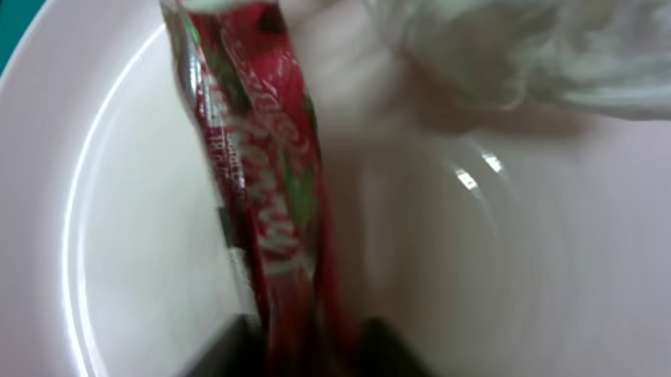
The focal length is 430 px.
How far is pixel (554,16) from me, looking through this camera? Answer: 6.9 cm.
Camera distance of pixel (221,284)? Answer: 10.4 cm.
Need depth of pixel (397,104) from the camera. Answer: 10.0 cm.
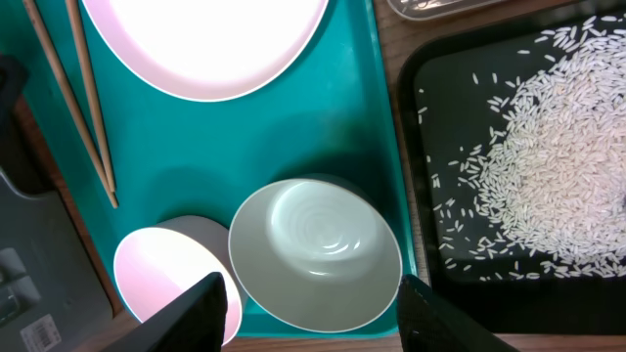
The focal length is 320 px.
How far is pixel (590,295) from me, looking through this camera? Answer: 21.6 cm.
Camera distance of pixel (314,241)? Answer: 25.9 cm.
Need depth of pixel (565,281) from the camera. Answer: 21.8 cm.
